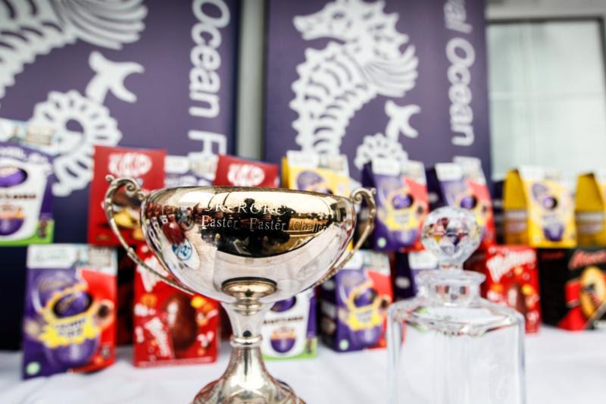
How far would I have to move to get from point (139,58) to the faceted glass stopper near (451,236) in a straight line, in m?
0.599 metres
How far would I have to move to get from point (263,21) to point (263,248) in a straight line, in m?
0.617 metres
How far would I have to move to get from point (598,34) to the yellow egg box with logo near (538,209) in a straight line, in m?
0.563 metres
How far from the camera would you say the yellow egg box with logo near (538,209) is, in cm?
74.0 centimetres
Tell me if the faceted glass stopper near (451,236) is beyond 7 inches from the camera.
yes
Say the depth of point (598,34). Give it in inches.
40.5 inches
